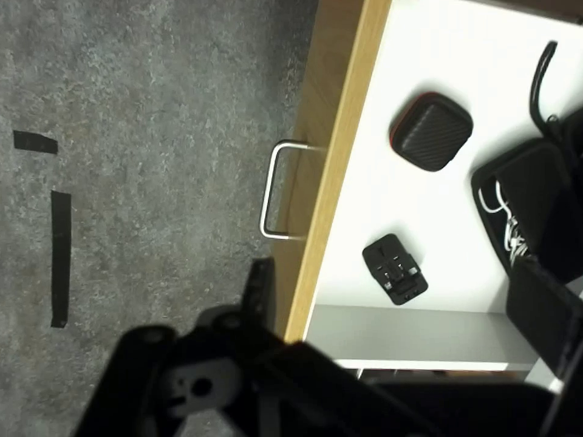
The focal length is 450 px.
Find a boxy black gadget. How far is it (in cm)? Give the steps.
Location: (394, 270)
Edges: (375, 241), (413, 298)
Apparent size = √((413 − 375)² + (298 − 241)²) = 69 px
Actual size ≈ 8.4 cm
Distance = focal length × actual size ÷ apparent size = 450 × 8.4 ÷ 69 = 54.8 cm
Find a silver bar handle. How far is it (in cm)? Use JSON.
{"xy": [268, 189], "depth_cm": 43.6}
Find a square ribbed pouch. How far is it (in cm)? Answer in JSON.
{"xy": [433, 133], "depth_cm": 44.5}
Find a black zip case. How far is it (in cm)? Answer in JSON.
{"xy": [528, 189], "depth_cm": 48.5}
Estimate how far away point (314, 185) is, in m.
0.372
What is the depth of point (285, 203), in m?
0.476
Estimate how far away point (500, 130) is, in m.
0.477
